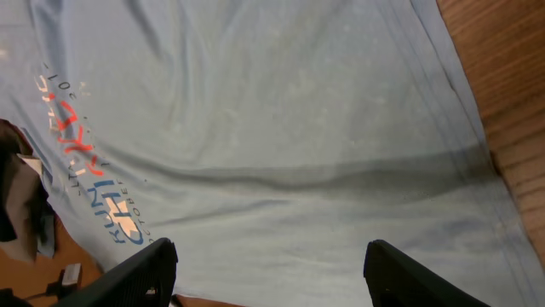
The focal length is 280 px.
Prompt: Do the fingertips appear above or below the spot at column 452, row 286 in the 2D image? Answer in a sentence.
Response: The fingertips appear above the spot at column 452, row 286 in the 2D image.

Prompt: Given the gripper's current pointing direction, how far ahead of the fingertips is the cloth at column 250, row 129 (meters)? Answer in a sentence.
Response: Along the gripper's pointing direction, the cloth at column 250, row 129 lies ahead of the fingertips by 0.161 meters.

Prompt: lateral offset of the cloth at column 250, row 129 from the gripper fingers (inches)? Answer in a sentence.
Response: The side-to-side move that centers the gripper on the cloth at column 250, row 129 is 0.7 inches left.

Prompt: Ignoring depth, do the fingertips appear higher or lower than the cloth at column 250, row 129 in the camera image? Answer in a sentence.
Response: The fingertips are lower in the camera image.

